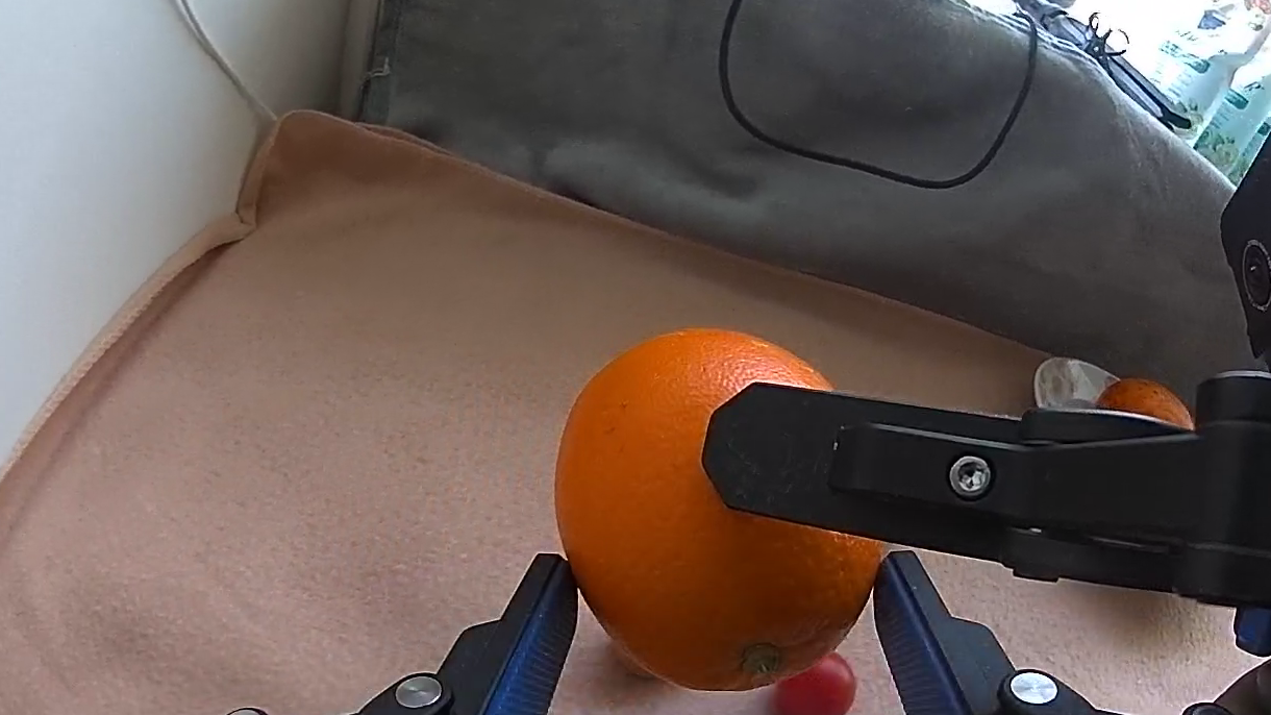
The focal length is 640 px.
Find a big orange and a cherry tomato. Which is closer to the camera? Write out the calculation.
Big orange: pixel (718, 597), depth ~ 9.6 cm
Cherry tomato: pixel (817, 696), depth ~ 17.1 cm
Comparison: 9.6 < 17.1
Closer to the camera: big orange
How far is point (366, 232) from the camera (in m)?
0.265
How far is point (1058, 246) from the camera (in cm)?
32.3
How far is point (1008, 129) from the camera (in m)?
0.286
